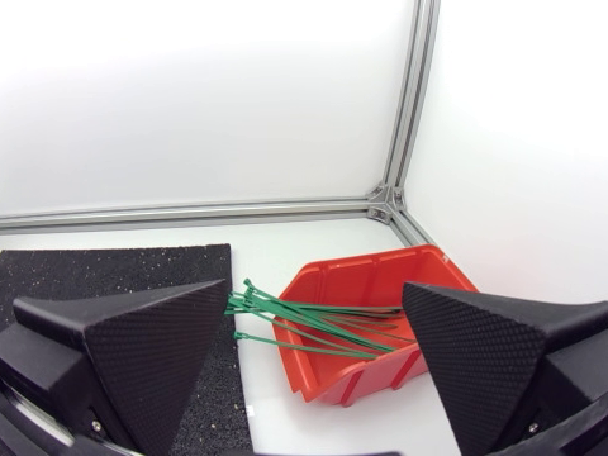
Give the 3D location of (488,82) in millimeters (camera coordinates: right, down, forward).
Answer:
(295, -231, 350)

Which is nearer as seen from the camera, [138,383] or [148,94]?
[138,383]

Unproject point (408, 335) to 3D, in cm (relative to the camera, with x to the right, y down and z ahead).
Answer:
(15.6, 16.4, 39.5)

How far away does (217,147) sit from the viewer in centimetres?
54.6

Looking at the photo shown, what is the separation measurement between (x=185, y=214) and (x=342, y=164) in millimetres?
360

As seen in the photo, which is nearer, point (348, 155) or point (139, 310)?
point (139, 310)

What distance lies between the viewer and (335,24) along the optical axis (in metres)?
0.45

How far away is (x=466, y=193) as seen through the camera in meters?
0.45

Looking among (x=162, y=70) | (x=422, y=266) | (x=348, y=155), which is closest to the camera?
(x=422, y=266)

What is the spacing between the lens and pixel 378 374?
0.27m

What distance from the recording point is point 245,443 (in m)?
0.24

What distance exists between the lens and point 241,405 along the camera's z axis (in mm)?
283

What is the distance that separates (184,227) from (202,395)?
0.38 m

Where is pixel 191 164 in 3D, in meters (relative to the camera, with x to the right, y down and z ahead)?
(-0.232, -0.129, 0.552)

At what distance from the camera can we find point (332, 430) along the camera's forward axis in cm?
27.6

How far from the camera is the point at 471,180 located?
0.43 metres

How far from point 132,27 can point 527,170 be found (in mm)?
696

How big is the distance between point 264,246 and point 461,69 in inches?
19.74

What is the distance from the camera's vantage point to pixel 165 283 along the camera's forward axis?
427mm

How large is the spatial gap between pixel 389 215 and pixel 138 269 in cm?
53.1

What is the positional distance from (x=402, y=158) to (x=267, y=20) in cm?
40.8

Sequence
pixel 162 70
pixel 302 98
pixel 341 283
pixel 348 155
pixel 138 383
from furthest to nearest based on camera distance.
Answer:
pixel 348 155 > pixel 302 98 > pixel 162 70 > pixel 341 283 > pixel 138 383
